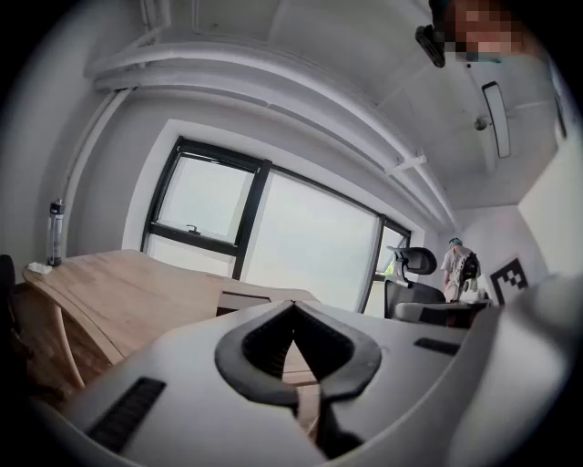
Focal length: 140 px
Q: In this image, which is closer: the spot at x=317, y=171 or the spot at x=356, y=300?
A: the spot at x=317, y=171
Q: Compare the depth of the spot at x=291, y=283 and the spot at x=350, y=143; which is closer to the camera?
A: the spot at x=350, y=143
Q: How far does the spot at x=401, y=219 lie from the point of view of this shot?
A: approx. 5.5 feet
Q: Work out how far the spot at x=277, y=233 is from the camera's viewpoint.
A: approx. 4.5 feet
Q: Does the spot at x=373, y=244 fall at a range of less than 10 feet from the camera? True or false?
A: true
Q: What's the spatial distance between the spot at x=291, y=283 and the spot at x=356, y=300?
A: approx. 3.5 feet
